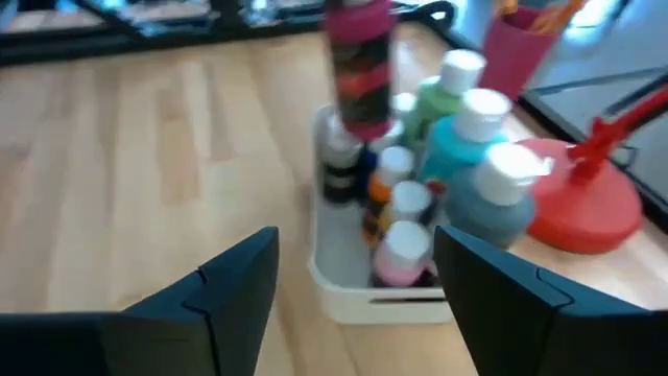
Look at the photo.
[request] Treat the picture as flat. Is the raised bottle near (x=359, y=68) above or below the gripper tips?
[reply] Above.
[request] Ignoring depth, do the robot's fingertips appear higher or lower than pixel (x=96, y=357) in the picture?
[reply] Higher.
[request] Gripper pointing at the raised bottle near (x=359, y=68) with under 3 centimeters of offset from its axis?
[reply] No.
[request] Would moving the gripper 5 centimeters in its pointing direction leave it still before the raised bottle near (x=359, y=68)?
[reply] Yes.
